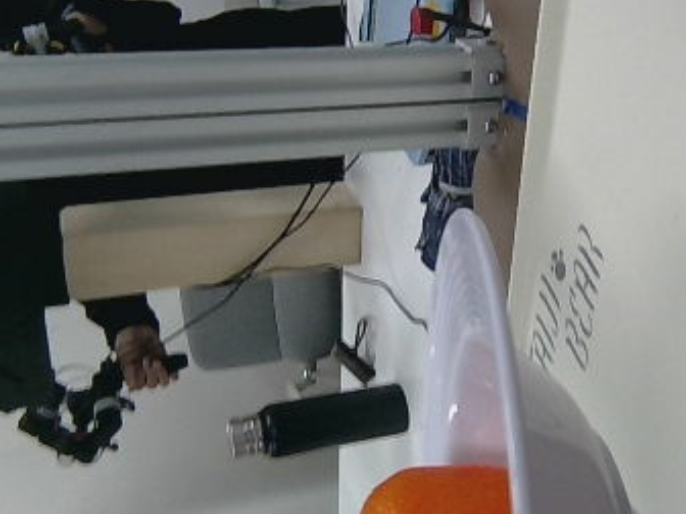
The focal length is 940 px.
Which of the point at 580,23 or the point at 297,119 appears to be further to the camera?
the point at 297,119

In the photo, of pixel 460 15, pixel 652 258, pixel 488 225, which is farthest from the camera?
pixel 460 15

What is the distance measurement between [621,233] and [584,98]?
80 millimetres

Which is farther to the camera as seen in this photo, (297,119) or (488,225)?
(488,225)

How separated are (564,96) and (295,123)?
163mm

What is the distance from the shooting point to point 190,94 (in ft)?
1.822

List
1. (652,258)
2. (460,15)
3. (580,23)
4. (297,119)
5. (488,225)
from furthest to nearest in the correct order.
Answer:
(460,15) → (488,225) → (297,119) → (580,23) → (652,258)

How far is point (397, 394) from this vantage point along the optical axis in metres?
1.251

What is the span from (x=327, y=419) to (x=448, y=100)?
0.683 m

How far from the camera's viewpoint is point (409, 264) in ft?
3.822

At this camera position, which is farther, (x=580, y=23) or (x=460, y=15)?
(x=460, y=15)

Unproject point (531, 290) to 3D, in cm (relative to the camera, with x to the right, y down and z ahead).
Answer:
(12.2, 2.2, 60.2)

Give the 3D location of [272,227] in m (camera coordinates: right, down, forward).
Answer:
(-0.096, -0.041, 1.322)

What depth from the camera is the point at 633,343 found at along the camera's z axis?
49.2cm

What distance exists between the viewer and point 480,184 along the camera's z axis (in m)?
0.663

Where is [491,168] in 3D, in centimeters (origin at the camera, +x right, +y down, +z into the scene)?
(10.2, -6.1, 64.4)

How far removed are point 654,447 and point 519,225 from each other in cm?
16.8

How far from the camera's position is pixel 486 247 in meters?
0.233

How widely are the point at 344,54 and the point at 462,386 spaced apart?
346mm

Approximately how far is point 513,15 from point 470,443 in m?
0.377

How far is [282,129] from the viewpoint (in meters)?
0.580

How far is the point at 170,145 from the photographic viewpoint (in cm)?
56.4

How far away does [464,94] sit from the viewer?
60.6 centimetres
